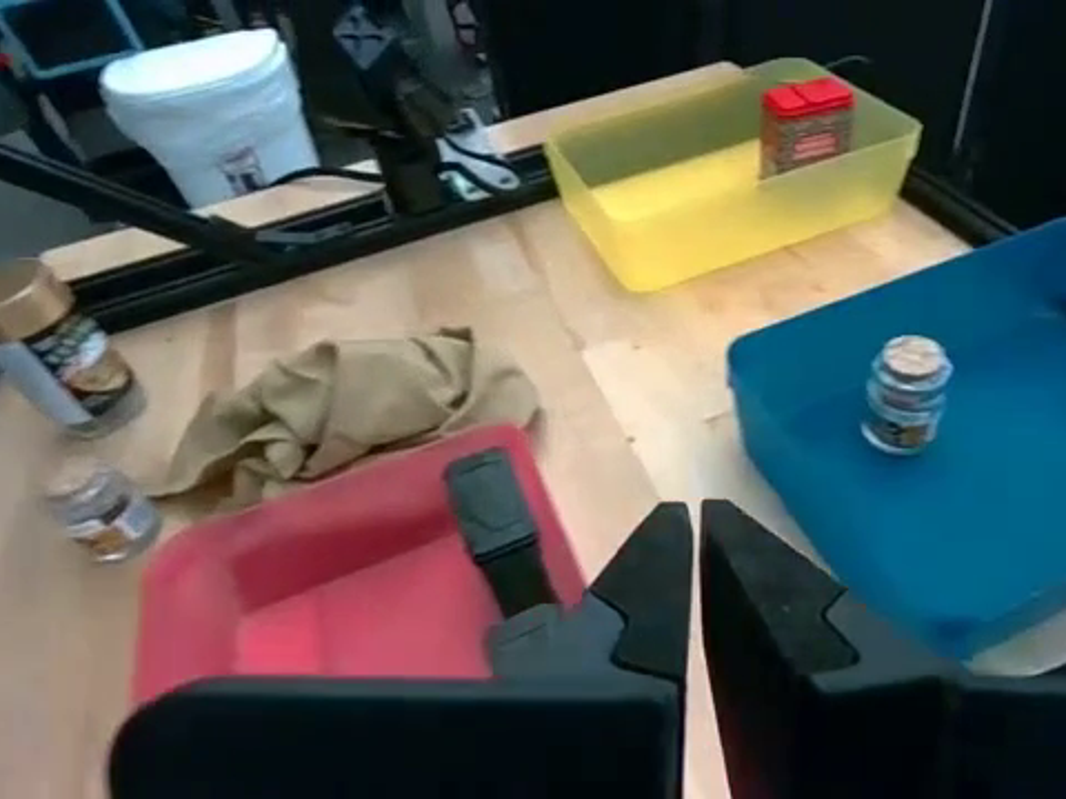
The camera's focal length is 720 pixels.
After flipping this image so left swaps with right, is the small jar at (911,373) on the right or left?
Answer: left
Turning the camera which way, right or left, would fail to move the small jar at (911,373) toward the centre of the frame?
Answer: left
